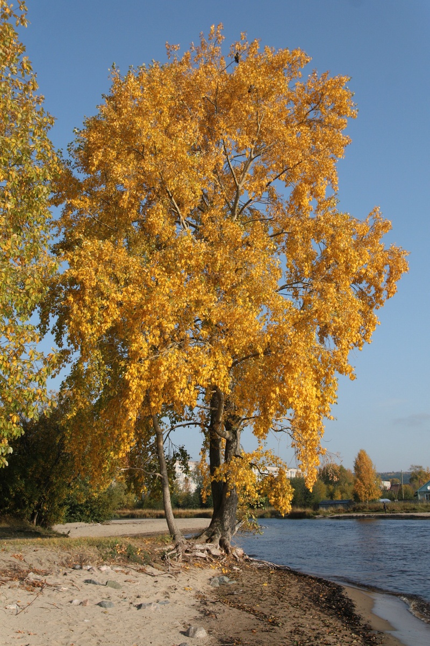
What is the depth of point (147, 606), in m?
8.047
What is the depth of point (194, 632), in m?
6.902
